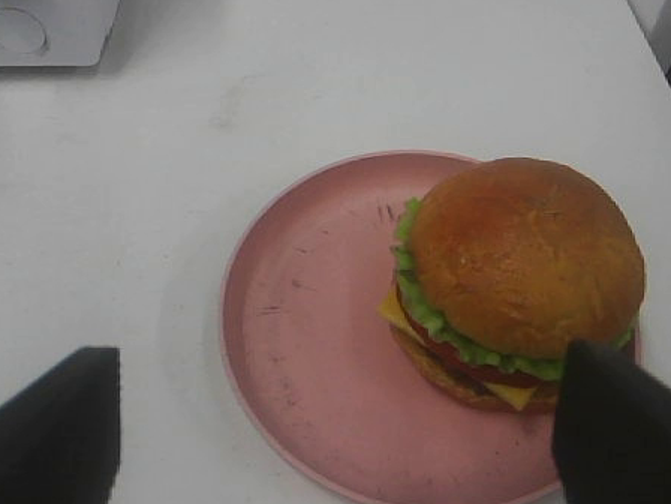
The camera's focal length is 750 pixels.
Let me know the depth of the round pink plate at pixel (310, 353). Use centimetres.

38.0 centimetres

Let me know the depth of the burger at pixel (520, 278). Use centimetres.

29.9 centimetres

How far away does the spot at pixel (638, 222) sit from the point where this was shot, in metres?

0.445 metres

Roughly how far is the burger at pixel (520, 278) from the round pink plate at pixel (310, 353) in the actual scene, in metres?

0.124 metres

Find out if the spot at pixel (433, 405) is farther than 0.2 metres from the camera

yes

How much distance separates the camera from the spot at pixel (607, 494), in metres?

0.106 metres

